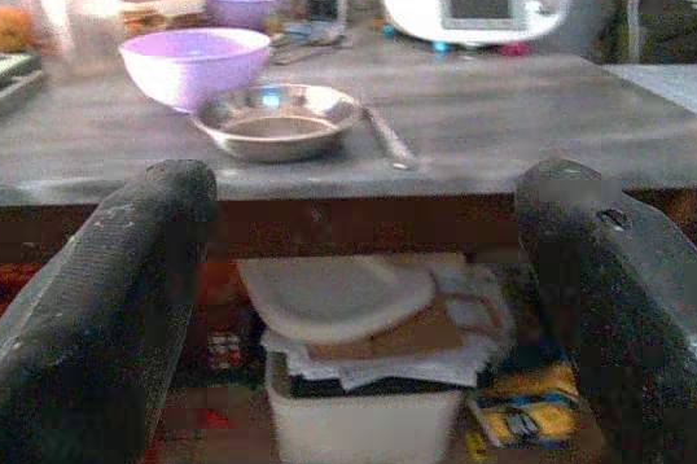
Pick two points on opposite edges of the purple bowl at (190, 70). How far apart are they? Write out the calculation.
Actual span: about 12.9 cm
Opposite edges: (129, 75), (263, 65)
Span in the image = sqrt((263 - 129)^2 + (75 - 65)^2) = 134 px
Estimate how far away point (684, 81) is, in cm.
63.3
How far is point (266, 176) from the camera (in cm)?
38.9
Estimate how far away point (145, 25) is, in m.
0.707
